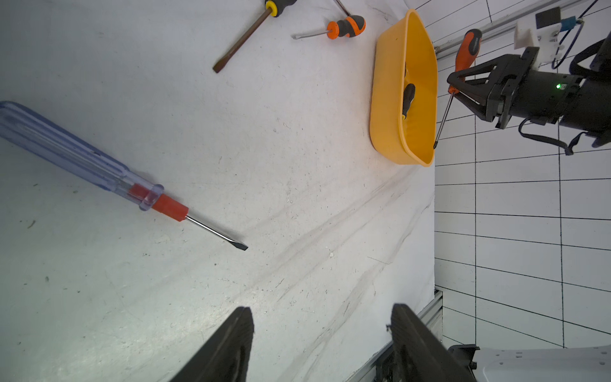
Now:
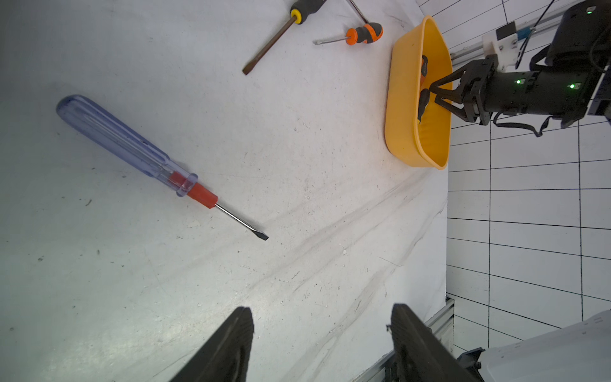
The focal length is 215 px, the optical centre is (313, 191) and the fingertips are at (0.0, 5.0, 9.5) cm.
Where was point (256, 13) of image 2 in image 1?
[227, 5]
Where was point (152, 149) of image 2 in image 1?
[106, 160]
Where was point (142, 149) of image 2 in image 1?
[94, 160]
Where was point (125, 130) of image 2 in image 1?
[72, 140]
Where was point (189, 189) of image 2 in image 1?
[154, 202]
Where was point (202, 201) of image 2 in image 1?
[170, 214]
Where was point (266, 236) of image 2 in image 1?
[246, 246]
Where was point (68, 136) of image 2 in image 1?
[1, 149]
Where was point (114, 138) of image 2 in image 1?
[57, 149]
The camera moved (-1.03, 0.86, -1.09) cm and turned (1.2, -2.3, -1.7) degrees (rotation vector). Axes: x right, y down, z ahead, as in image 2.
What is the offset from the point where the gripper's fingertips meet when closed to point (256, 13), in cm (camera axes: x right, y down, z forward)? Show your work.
Same point in image 1: (227, 5)
Lens distortion: small, but non-square pixels can throw off triangulation
Depth by eye: about 22.3 cm
Right of the camera: about -6.0 cm
Down from the camera: about -17.4 cm
Offset = (right, down, depth) - fingertips = (-6.0, -17.4, 22.3) - (0.0, 5.0, 9.5) = (-6.0, -22.4, 12.8) cm
Between the fingers? no
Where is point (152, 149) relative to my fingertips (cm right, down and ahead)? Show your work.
Same point in image 1: (106, 160)
Lens distortion: small
With the camera's turn undone = (106, 160) rotated by (-1.2, 2.3, 1.7) degrees = (123, 160)
Parallax in x = 123 - 152 = -29 px
Pixels from centre = 123 - 313 = -190 px
Depth = (focal length * move right - pixels from centre * move ahead) / parallax = (215 * (-1.03) - (-190) * (-1.09)) / (-29) = (-221.45 - 207.1) / (-29) = -428.55 / (-29) = 14.8 cm
Right of the camera: about -11.2 cm
Down from the camera: about -2.7 cm
Offset = (right, down, depth) - fingertips = (-11.2, -2.7, 14.8) - (0.0, 5.0, 9.5) = (-11.2, -7.7, 5.3) cm
Between the fingers? no
